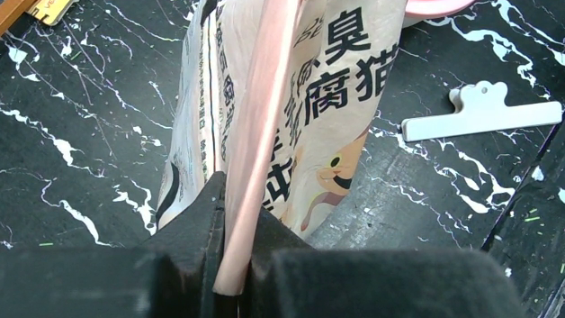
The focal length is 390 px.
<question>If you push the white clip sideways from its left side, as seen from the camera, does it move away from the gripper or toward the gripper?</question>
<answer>Away from the gripper</answer>
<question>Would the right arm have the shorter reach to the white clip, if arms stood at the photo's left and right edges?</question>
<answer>Yes</answer>
